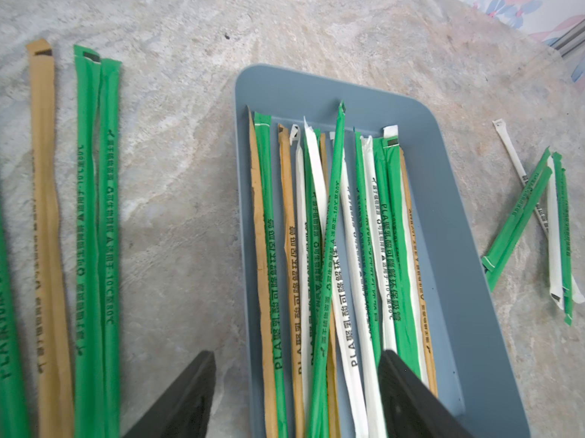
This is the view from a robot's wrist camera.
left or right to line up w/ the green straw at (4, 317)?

left

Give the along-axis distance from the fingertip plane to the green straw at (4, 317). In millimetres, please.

26

